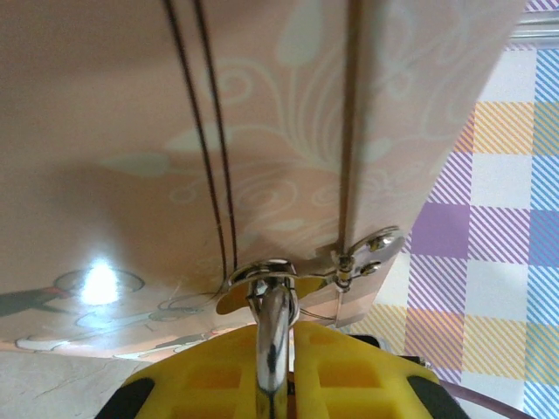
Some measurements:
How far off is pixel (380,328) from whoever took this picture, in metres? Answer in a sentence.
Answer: The depth of pixel (380,328) is 0.567 m.
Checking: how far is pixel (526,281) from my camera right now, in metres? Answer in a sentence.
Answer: Seen from the camera, pixel (526,281) lies at a depth of 0.531 m.
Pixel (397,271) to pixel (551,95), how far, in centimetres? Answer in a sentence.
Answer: Between pixel (397,271) and pixel (551,95), the distance is 37.7 cm.
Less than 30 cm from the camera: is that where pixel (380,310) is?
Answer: No.
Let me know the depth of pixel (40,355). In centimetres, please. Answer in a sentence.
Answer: Pixel (40,355) lies at roughly 16.3 cm from the camera.
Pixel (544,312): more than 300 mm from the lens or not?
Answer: Yes.
